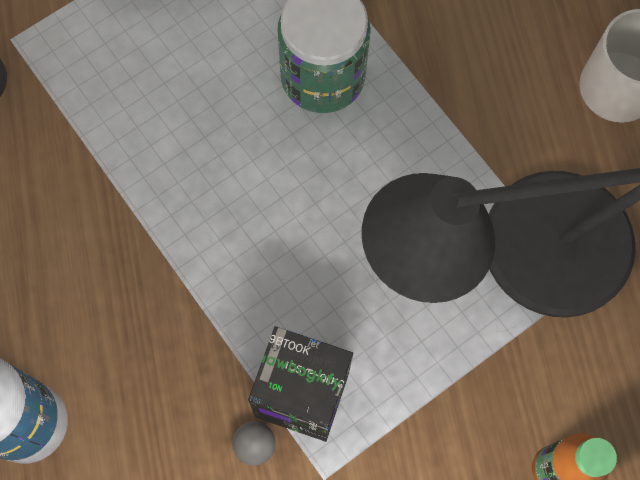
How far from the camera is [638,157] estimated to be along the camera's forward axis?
3.441 ft

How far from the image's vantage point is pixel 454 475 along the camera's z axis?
95.6cm

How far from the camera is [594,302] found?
3.235 feet

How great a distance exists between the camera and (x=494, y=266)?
997mm

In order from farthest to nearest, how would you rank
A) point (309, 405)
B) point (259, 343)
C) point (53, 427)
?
point (259, 343)
point (53, 427)
point (309, 405)

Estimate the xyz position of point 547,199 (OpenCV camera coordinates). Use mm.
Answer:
(226, -40, 1015)

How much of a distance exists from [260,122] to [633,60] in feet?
1.305

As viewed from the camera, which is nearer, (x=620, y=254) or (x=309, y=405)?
(x=309, y=405)

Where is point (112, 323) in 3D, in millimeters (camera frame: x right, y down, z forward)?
(-202, 81, 995)

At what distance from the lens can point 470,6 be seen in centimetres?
109.7

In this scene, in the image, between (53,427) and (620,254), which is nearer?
(53,427)

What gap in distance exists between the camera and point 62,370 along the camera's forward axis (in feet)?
3.220

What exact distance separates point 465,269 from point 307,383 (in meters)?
0.162

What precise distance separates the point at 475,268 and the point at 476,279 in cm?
1.8

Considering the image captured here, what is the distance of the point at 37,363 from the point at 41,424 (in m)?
0.115

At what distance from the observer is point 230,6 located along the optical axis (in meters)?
1.094

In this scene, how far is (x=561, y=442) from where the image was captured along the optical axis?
2.860ft
